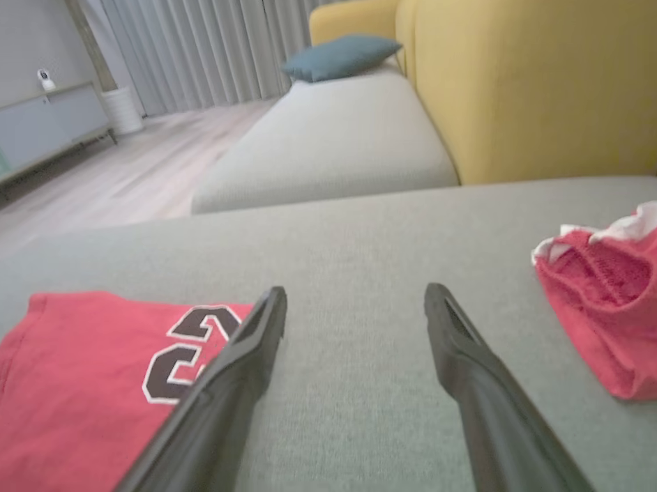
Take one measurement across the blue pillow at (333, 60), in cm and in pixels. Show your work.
True size ≈ 53.4 cm
Endpoints: (288, 75), (394, 41)
Size in pixels = √((394 − 288)² + (75 − 41)²) = 111 px
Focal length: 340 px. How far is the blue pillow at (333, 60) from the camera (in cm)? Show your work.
Distance from the camera = focal length × true size / size in pixels = 340 × 53.4 / 111 = 163.6 cm
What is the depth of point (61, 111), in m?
2.309
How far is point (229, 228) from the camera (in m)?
0.456
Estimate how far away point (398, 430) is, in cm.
21.3
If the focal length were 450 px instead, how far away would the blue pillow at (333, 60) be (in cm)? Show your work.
Distance from the camera = focal length × true size / size in pixels = 450 × 53.4 / 111 = 216.5 cm
